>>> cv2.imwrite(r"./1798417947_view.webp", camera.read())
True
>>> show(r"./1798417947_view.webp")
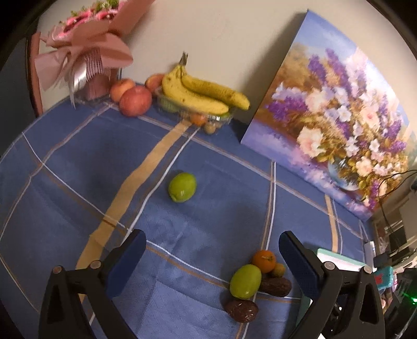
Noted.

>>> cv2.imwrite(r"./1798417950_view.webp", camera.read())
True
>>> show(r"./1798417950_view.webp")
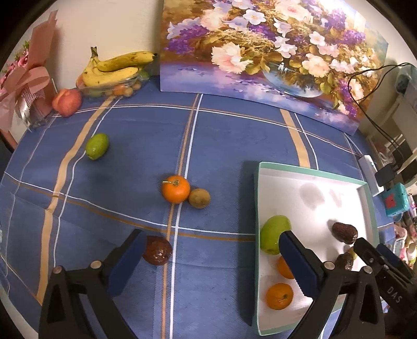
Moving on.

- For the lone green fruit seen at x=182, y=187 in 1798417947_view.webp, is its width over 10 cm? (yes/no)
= No
